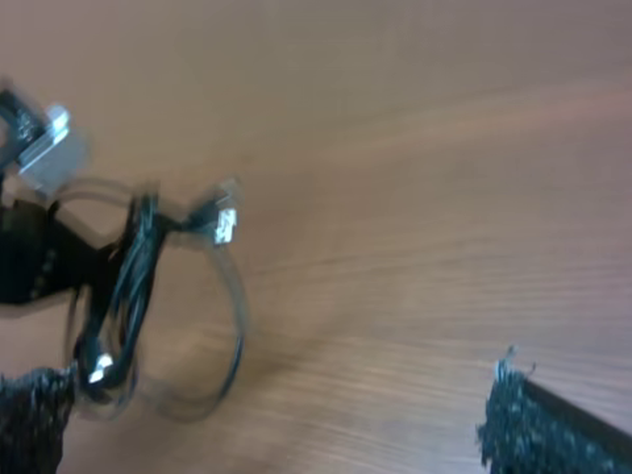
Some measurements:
The depth of point column 395, row 109 minus the depth of point column 626, row 328 comes out to 11.4 in.
Point column 502, row 236 sits 17.2 in from the camera.
The camera sees point column 531, row 242 at a depth of 16.5 in.
The distance from the camera to point column 24, row 54 comes out to 29.1 in.
Looking at point column 461, row 331 and point column 310, row 206, the camera sits closer to point column 461, row 331.
